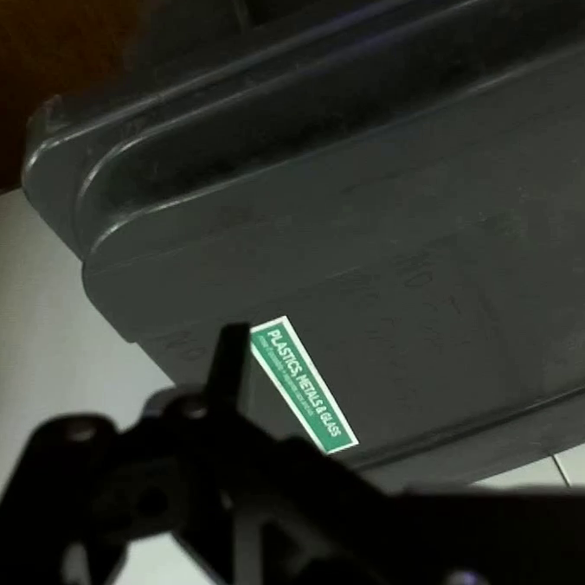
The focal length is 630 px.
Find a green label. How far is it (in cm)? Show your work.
Location: (302, 383)
Edge pixels: (283, 398), (321, 376)
Size in the image = √((321 − 283)² + (398 − 376)²) = 44 px
Physical size ≈ 3.3 cm
Distance = focal length × physical size ÷ size in the image = 630 × 3.3 ÷ 44 = 47.2 cm
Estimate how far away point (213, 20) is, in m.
0.38
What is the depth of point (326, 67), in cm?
30.8
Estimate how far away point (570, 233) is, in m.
0.40
